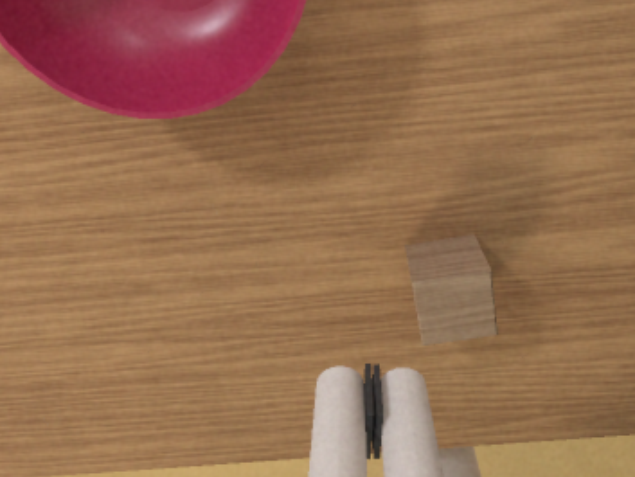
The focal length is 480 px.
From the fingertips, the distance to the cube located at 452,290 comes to 5.5 inches.
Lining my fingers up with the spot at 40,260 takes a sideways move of 8.2 inches to the left.
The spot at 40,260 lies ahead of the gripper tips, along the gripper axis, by 6.6 inches.
